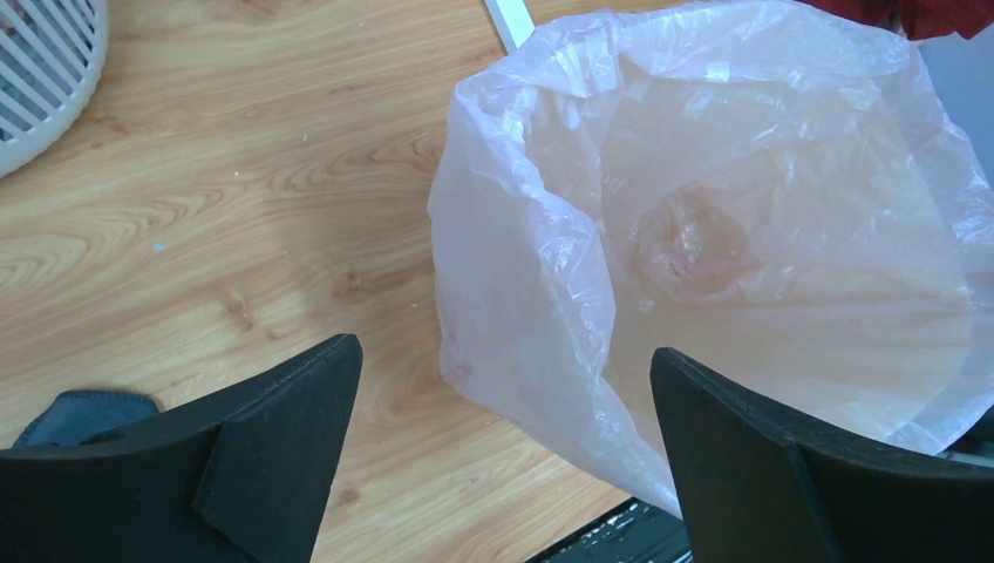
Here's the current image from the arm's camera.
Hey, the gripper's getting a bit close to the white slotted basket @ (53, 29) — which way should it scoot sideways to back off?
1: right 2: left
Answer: 1
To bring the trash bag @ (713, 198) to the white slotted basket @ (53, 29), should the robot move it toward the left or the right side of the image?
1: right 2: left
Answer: 2
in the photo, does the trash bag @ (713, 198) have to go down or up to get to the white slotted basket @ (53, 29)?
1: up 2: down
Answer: 1
